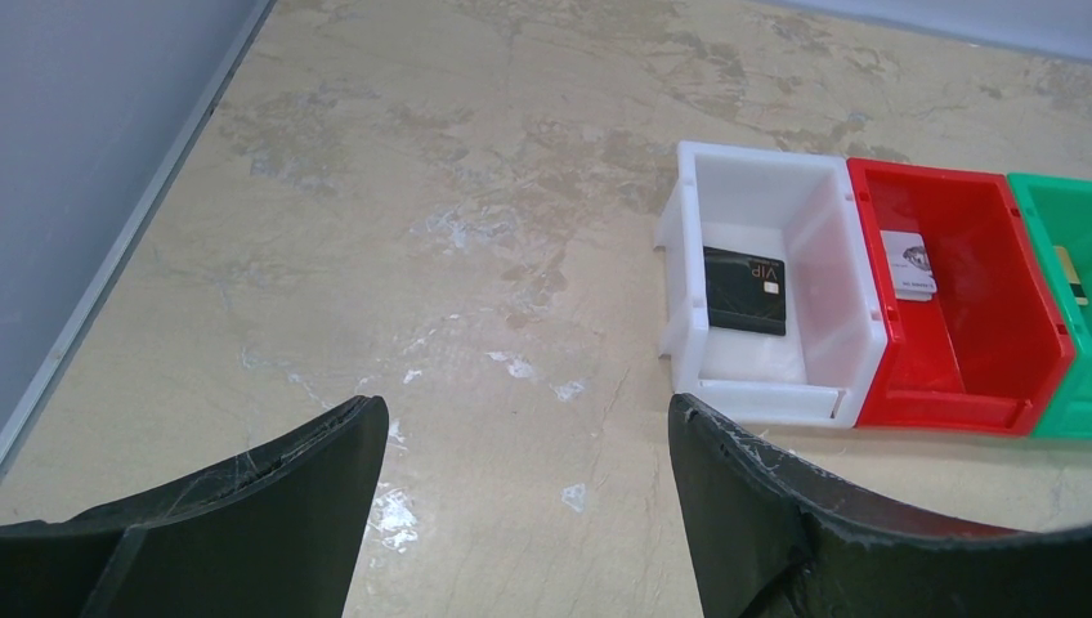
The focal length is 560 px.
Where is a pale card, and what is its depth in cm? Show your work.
Location: (912, 264)
Endpoints: (902, 232), (918, 300)
Size in pixels = √((918 − 902)² + (300 − 232)²) = 70 px
Real size ≈ 5.7 cm
Depth = focal length × real size / size in pixels = 560 × 5.7 / 70 = 45.6 cm
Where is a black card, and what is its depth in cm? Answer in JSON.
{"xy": [744, 290], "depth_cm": 41.5}
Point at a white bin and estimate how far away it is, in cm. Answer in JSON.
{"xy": [824, 258], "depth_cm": 38.0}
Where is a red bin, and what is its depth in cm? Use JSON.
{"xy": [966, 374], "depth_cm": 39.7}
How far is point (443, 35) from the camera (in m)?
0.511
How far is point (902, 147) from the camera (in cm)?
50.4
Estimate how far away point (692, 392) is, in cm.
34.1
